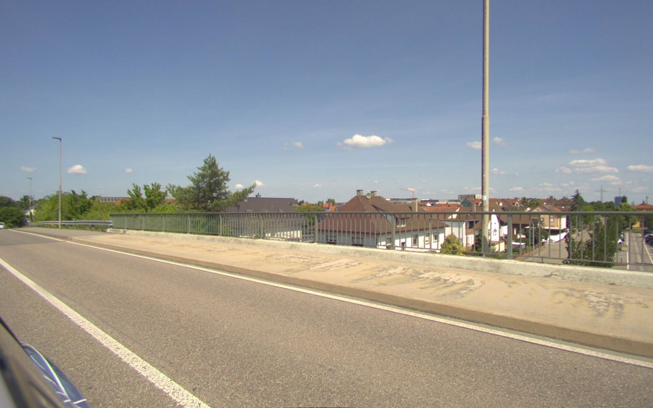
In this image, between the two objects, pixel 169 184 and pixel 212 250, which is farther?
pixel 169 184

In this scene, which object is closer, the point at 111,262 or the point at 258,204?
the point at 111,262

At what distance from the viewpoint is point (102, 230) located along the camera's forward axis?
22966 millimetres

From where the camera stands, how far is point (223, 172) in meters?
21.0

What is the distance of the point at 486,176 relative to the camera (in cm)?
693

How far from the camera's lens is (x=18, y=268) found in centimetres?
910

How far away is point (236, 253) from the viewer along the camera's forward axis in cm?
984

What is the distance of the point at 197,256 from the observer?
9.60 metres

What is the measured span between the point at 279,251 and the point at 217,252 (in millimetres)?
1912

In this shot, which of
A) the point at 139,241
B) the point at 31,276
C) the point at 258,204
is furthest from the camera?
the point at 258,204

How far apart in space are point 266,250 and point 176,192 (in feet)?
46.8

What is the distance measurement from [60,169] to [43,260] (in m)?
25.6

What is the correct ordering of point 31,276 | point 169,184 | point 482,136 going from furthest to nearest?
1. point 169,184
2. point 31,276
3. point 482,136

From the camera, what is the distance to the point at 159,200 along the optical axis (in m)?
33.6

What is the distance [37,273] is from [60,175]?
28.5 m

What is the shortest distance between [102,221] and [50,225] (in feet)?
55.5

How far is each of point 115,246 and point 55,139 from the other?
975 inches

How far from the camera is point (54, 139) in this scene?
3027cm

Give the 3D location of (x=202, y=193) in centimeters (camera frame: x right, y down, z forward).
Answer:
(-719, -52, 2056)

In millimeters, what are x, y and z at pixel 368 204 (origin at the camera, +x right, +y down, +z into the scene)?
(5475, 226, 39515)

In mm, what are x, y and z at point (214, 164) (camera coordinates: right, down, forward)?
(-6267, -2208, 19846)

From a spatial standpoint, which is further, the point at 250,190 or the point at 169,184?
the point at 250,190

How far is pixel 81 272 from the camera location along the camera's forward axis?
8.15m
